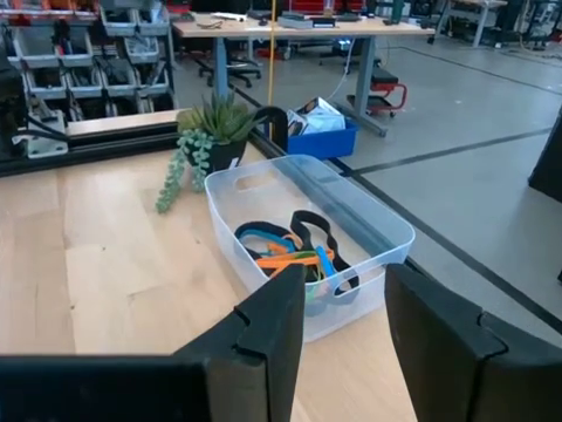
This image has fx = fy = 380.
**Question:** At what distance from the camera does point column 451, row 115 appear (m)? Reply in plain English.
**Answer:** Estimated at 3.30m.

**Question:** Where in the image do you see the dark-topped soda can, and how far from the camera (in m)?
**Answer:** This image doesn't seem to have a dark-topped soda can in it.

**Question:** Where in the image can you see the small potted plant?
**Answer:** column 205, row 135

